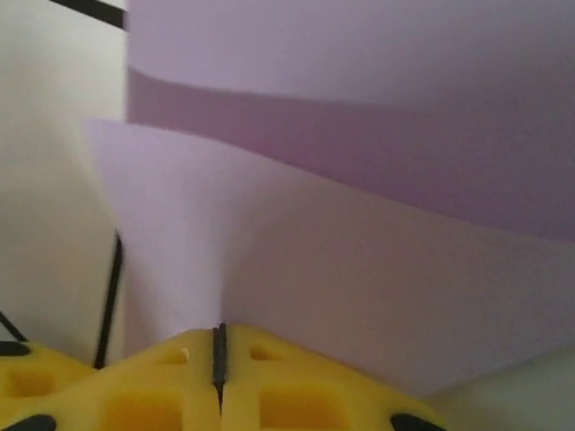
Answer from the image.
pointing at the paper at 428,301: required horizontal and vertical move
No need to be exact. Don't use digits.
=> Right thirty millimetres, up twenty millimetres.
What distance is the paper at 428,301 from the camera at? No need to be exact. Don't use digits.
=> Seventy-seven millimetres.
